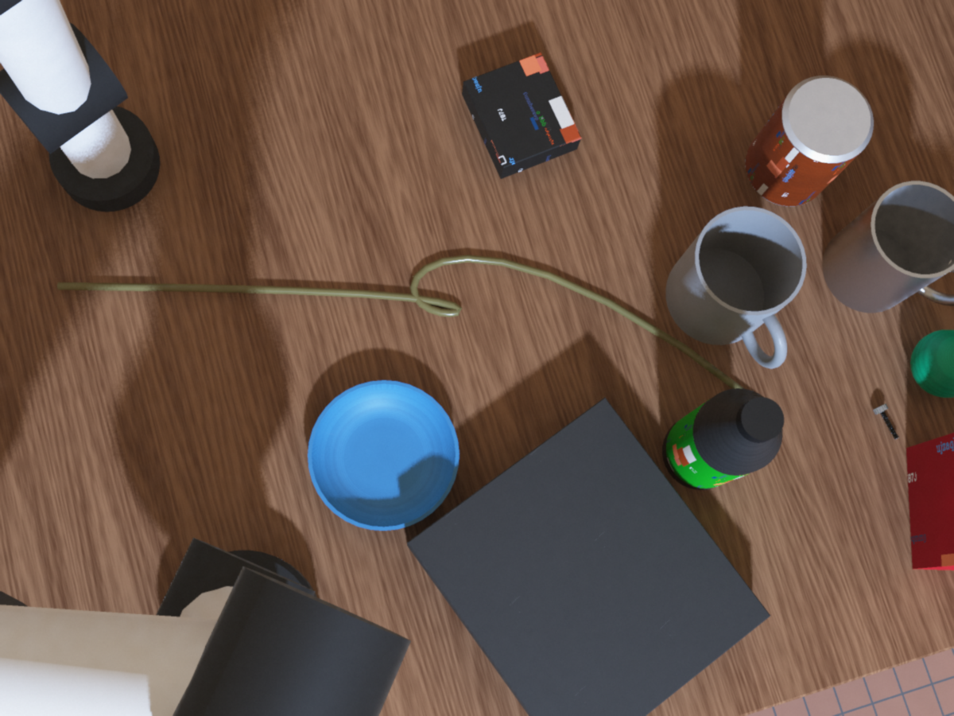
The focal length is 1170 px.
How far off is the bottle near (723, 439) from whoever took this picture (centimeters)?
About 83.2 cm.
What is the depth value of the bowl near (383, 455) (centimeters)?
About 95.2 cm.
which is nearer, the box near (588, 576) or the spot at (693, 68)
The box near (588, 576).
